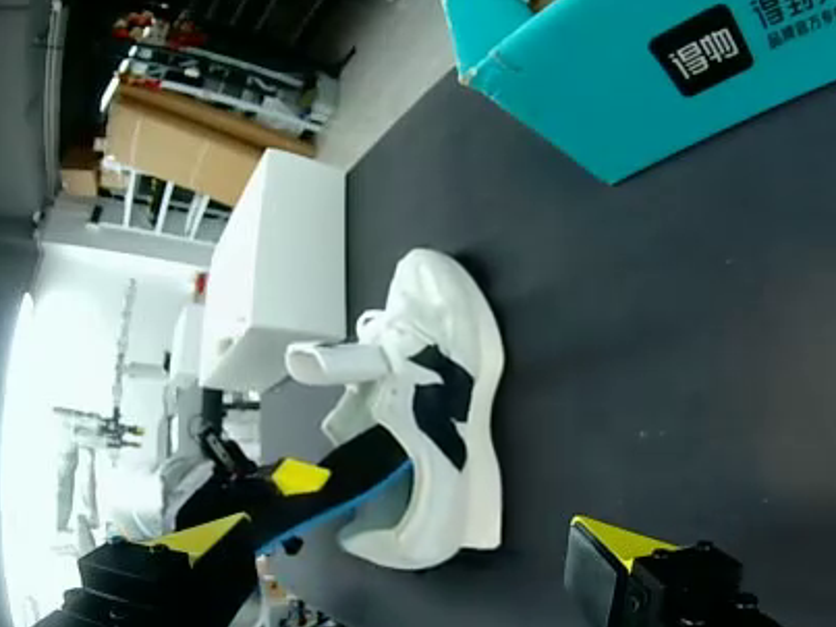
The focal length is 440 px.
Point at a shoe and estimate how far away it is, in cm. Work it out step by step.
Position in the image: (426, 387)
Edges: (382, 309), (454, 552)
Span in the image = sqrt((454 - 382)^2 + (552 - 309)^2) = 253 px
Actual span ≈ 20.8 cm
Distance = focal length * actual span / span in the image = 440 * 20.8 / 253 = 36.2 cm
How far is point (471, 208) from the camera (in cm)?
42.6
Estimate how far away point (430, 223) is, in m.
0.48
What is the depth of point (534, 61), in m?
0.19
